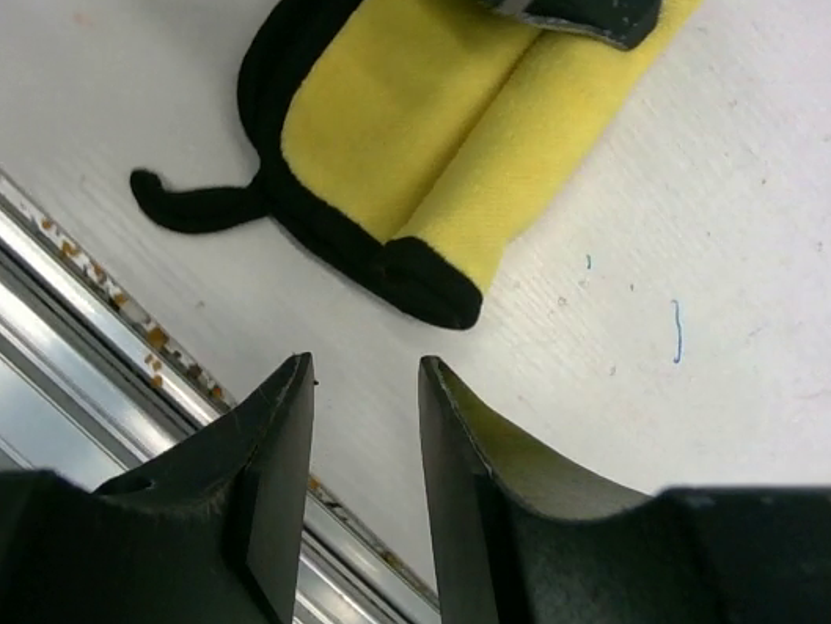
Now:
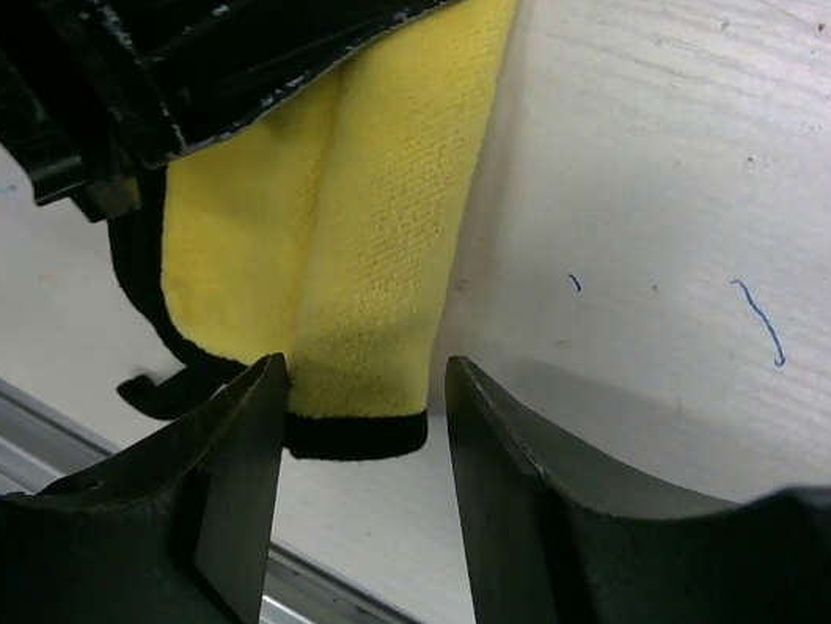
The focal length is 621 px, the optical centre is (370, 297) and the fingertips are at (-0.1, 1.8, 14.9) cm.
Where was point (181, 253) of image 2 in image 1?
[320, 84]
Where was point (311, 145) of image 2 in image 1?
[491, 71]
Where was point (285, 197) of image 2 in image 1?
[451, 95]
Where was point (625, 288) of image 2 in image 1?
[615, 278]
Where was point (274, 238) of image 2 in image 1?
[423, 120]
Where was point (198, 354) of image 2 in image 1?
[281, 177]
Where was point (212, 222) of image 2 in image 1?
[361, 77]
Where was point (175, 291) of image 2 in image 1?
[296, 112]
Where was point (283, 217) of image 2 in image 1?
[442, 106]
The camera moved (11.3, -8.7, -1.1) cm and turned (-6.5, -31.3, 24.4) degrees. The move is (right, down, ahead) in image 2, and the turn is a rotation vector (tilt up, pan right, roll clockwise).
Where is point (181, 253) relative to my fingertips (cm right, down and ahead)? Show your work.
In image 1: (320, 84)
Lens distortion: small
With the camera's turn undone = (320, 84) rotated by (6.5, 31.3, -24.4) degrees = (559, -48)
Disparity in x = 559 - 181 = 378 px
Pixels from centre = 559 - 370 = 189 px
Depth = (focal length * move right - pixels from centre * move ahead) / disparity = (621 * 11.3 - 189 * (-1.1)) / 378 = (7017.3 - (-207.9)) / 378 = 7225.2 / 378 = 19.1 cm
Right of the camera = (x - centre x) * depth / focal length = (181 - 370) * 19.1 / 621 = -5.8 cm
Down from the camera = (y - centre y) * depth / focal length = (253 - 297) * 19.1 / 621 = -1.4 cm
From the fingertips = (right, down, depth) - fingertips = (-5.8, -1.4, 19.1) - (-0.1, 1.8, 14.9) = (-5.7, -3.2, 4.2) cm
Between the fingers? no
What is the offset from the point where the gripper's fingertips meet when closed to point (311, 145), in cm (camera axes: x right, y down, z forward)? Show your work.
In image 1: (491, 71)
Lens distortion: small
With the camera's turn undone = (491, 71) rotated by (6.5, 31.3, -24.4) degrees = (764, -213)
Disparity in x = 764 - 311 = 453 px
Pixels from centre = 764 - 370 = 394 px
Depth = (focal length * move right - pixels from centre * move ahead) / disparity = (621 * 11.3 - 394 * (-1.1)) / 453 = (7017.3 - (-433.4)) / 453 = 7450.7 / 453 = 16.4 cm
Right of the camera = (x - centre x) * depth / focal length = (311 - 370) * 16.4 / 621 = -1.6 cm
Down from the camera = (y - centre y) * depth / focal length = (145 - 297) * 16.4 / 621 = -4.0 cm
From the fingertips = (right, down, depth) - fingertips = (-1.6, -4.0, 16.4) - (-0.1, 1.8, 14.9) = (-1.5, -5.8, 1.5) cm
Between the fingers? no
